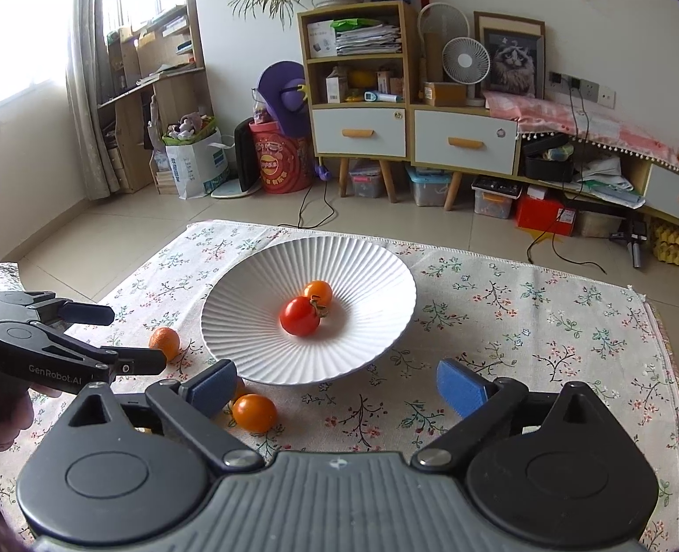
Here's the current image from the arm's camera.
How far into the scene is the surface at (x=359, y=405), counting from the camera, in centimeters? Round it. Around 26 centimeters
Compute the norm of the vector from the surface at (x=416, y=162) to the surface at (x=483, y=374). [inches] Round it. Around 39 inches
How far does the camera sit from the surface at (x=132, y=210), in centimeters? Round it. Around 162 centimeters
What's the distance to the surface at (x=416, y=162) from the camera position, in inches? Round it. Around 44 inches
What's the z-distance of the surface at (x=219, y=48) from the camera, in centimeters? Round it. Around 132 centimeters
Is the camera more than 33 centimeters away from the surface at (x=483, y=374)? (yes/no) No
